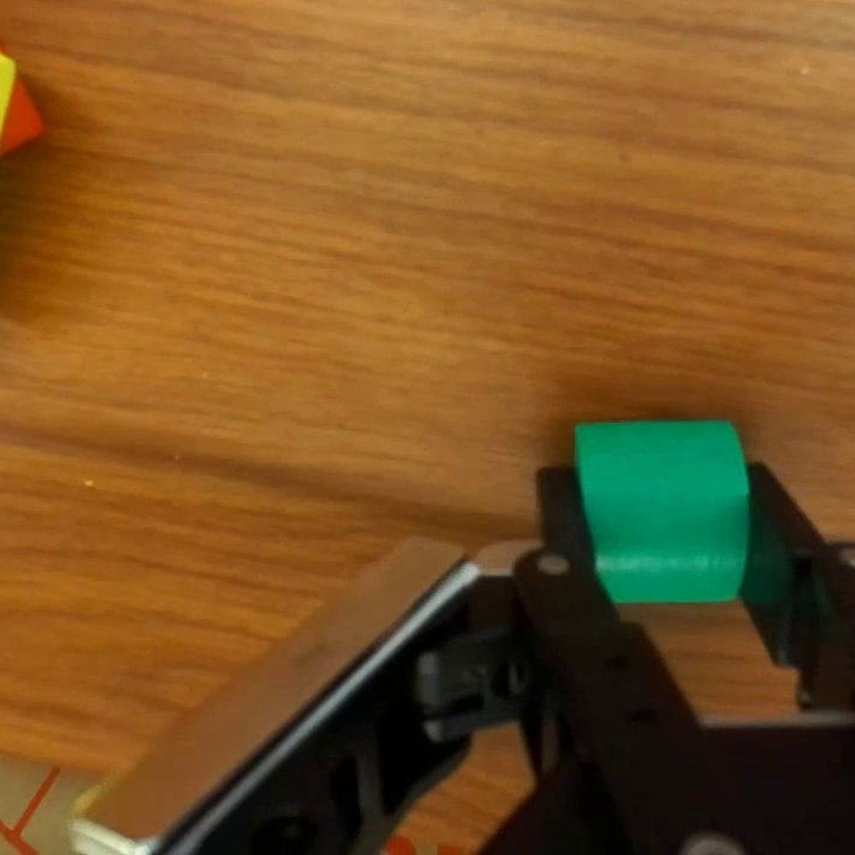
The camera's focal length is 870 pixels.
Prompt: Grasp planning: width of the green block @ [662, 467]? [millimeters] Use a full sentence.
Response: The span of the green block @ [662, 467] from edge to edge is 29 mm.

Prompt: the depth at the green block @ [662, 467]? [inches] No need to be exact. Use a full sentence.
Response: The green block @ [662, 467] appears at a camera distance of 6 in.

